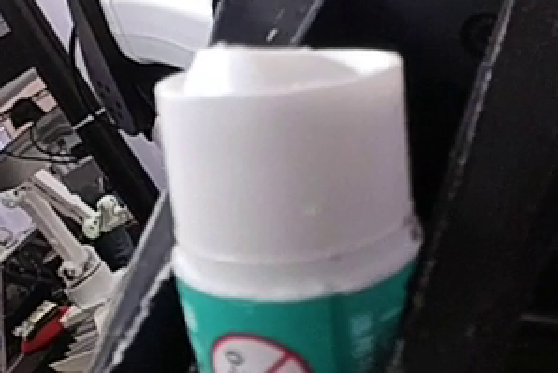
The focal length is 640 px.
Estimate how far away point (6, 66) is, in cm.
73.7
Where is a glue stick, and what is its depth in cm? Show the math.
Location: (291, 342)
Edge pixels: (195, 353), (398, 334)
Size in pixels = sqrt((398 - 195)^2 + (353 - 334)^2) = 204 px
True size: about 1.8 cm
Distance from the camera = focal length * true size / size in pixels = 640 * 1.8 / 204 = 5.6 cm
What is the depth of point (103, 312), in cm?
88.7
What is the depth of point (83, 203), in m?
1.17
